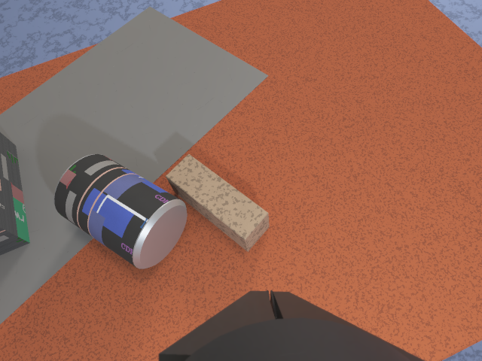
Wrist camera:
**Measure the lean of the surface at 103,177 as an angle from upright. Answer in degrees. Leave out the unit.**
73

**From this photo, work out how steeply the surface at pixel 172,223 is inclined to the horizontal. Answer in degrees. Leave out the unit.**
90

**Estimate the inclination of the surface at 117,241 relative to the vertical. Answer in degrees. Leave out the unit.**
40

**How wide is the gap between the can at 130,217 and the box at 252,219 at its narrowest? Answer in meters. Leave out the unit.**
0.009

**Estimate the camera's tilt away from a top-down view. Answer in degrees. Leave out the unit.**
28

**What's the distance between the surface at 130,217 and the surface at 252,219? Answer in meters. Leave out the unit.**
0.109

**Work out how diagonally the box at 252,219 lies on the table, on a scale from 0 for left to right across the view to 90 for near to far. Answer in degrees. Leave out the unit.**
41

